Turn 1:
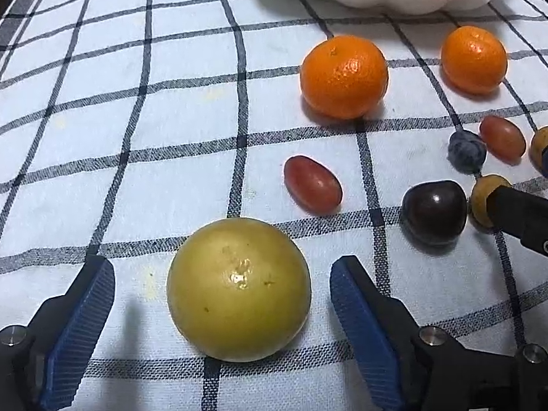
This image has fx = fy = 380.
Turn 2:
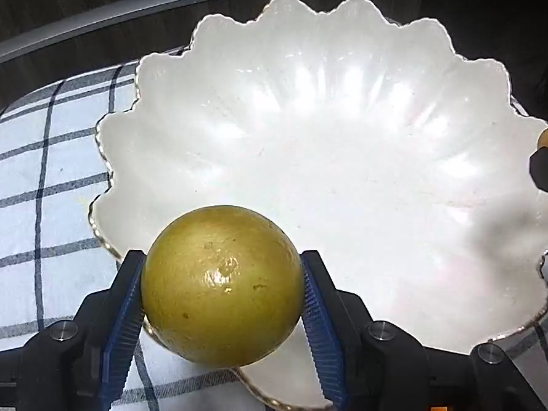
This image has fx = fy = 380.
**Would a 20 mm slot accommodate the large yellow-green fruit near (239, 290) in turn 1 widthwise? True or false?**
false

